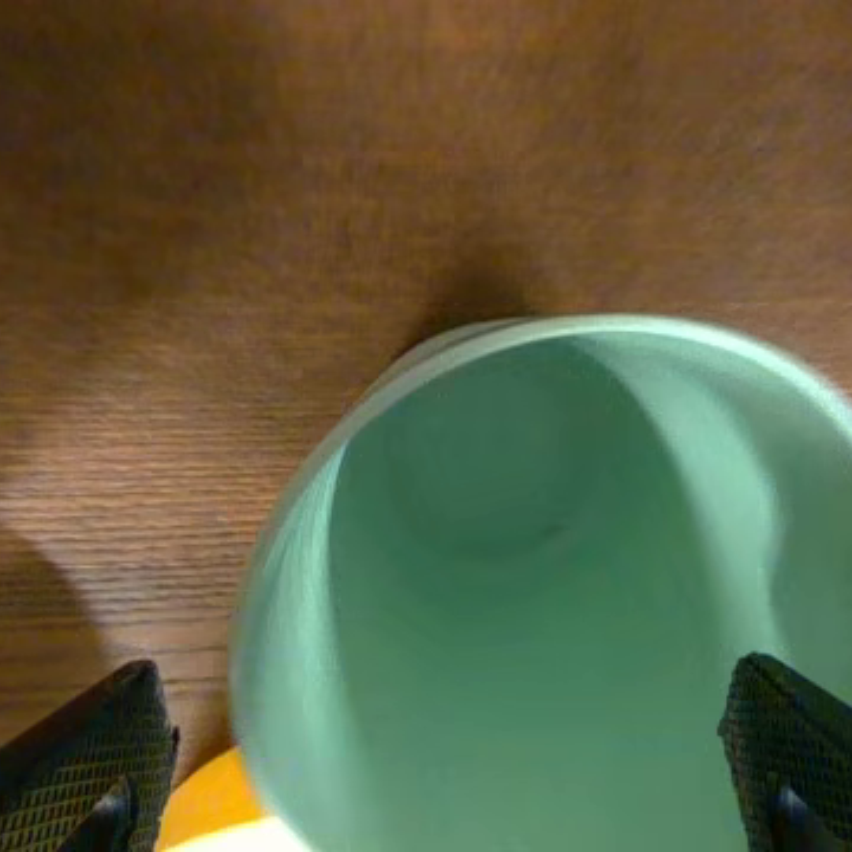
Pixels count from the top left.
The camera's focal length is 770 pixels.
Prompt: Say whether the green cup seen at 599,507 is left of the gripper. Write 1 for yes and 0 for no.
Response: 0

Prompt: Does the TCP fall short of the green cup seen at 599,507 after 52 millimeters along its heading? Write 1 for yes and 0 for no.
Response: 1

